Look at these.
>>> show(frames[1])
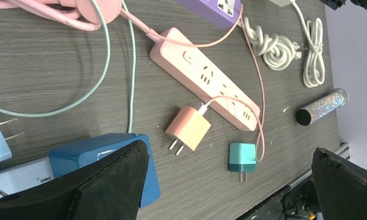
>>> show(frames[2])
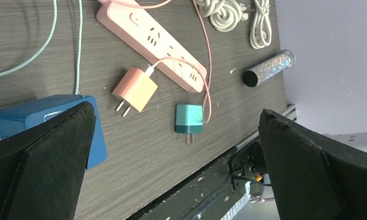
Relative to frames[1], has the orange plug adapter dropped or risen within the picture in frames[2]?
Risen.
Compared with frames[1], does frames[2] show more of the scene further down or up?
Down.
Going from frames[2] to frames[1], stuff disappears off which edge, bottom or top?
Bottom.
